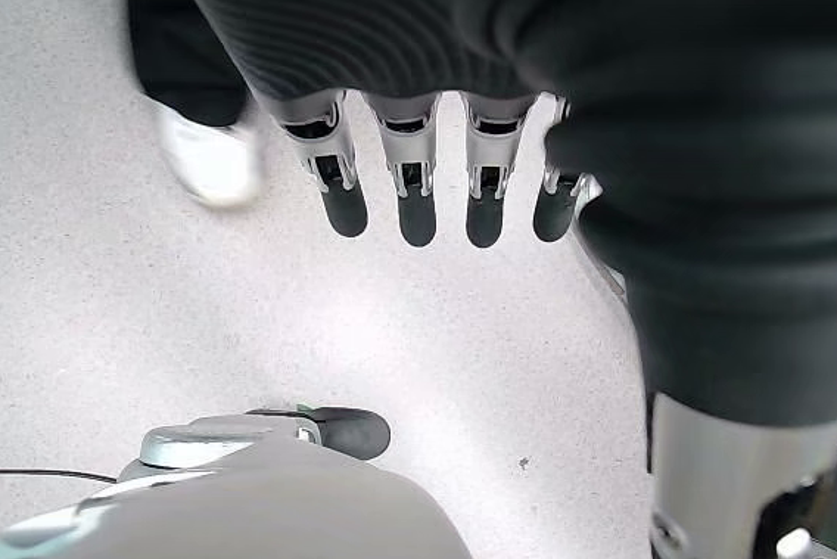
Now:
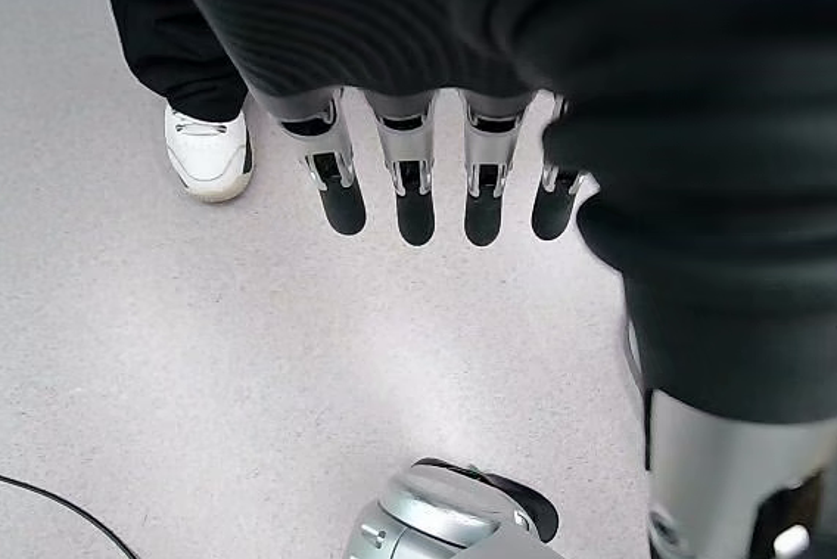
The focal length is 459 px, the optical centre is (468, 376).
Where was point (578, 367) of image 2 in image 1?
[539, 253]
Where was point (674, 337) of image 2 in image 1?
on the gripper
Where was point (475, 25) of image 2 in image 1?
on the gripper
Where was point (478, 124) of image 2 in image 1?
on the gripper
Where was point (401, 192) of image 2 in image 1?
on the gripper
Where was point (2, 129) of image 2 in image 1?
out of view
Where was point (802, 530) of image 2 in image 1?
on the gripper
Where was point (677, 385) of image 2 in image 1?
on the gripper
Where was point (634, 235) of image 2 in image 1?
on the gripper
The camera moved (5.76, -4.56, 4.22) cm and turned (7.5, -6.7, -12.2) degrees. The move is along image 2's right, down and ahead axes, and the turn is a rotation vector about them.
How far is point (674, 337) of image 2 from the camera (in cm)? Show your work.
In image 1: it moves with the camera, so can't triangulate
Depth ≈ 7.0 cm
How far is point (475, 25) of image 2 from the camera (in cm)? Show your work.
In image 1: it moves with the camera, so can't triangulate
Depth ≈ 6.1 cm
